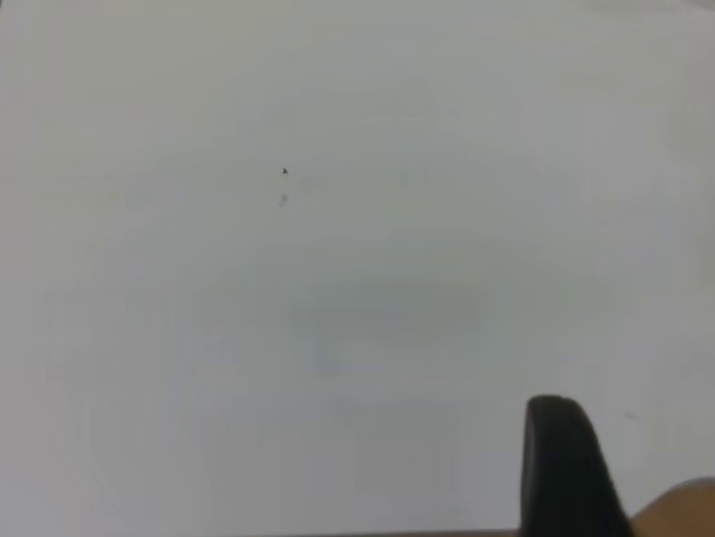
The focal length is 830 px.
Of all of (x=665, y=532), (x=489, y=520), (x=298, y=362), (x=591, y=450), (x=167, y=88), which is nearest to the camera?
(x=591, y=450)

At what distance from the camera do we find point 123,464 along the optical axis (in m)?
0.484

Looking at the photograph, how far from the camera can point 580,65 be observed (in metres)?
0.577

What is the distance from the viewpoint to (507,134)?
558 mm

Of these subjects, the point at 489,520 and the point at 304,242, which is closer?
the point at 489,520

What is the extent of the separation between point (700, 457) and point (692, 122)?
0.226 meters

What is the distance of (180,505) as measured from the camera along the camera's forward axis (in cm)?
47.2

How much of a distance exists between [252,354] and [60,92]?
0.245 m

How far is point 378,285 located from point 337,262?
0.031 metres

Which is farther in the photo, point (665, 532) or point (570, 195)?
point (665, 532)

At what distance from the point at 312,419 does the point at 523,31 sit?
315 mm

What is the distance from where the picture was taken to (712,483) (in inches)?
17.98

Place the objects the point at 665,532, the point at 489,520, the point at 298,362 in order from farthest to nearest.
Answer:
the point at 665,532 > the point at 298,362 > the point at 489,520

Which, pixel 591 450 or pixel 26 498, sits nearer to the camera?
pixel 591 450

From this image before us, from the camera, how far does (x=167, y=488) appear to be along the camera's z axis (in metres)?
0.477

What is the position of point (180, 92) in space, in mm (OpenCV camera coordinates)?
(-124, -123, 591)

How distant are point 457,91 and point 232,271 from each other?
20.0cm

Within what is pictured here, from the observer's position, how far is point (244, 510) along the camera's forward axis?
469 mm

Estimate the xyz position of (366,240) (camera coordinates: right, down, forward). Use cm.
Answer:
(0.6, -1.8, 53.2)

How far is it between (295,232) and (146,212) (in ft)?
0.327

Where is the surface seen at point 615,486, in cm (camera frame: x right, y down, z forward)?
(14.3, 12.1, 45.7)

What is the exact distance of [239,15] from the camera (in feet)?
2.021

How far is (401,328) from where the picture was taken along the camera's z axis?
506 millimetres
